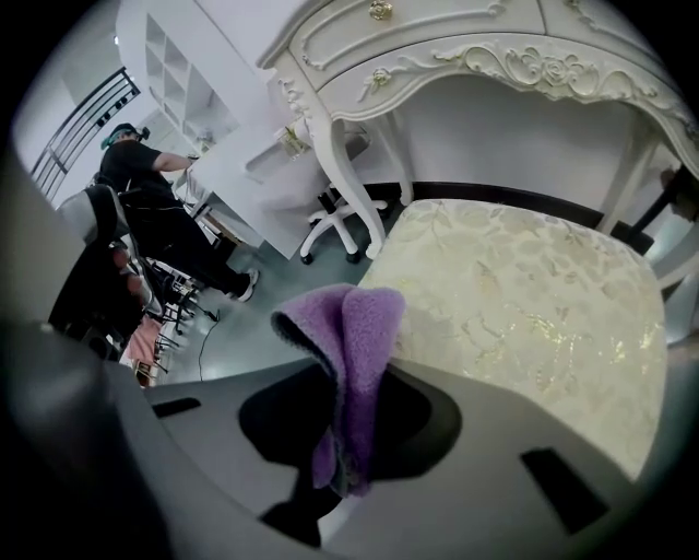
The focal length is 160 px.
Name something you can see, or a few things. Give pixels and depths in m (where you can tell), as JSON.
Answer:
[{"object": "cloth", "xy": [350, 351], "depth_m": 0.089}, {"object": "seat", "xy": [524, 296]}, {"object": "white office chair", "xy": [340, 224], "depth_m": 0.790}, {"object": "white dressing table", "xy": [459, 67]}]

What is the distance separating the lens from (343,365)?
88 millimetres

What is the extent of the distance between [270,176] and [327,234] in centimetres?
46.3

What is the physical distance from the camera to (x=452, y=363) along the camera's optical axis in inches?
3.63

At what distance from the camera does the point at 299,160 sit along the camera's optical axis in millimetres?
609

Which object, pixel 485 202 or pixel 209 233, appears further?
pixel 209 233

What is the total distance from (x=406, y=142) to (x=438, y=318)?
803 mm

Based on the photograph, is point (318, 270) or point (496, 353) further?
point (318, 270)

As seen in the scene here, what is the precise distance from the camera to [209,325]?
1.19m

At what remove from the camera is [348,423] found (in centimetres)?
8.4

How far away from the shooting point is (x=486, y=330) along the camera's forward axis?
0.298ft

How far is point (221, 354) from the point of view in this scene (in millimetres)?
930

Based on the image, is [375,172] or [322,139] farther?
[375,172]

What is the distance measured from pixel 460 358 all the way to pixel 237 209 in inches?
39.09

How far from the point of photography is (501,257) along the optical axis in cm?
10.6

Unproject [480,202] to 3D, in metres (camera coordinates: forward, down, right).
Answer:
(0.144, -0.080, 0.137)

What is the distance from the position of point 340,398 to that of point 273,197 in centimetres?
64.2

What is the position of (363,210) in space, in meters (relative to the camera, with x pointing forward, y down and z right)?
(0.515, -0.217, 0.033)
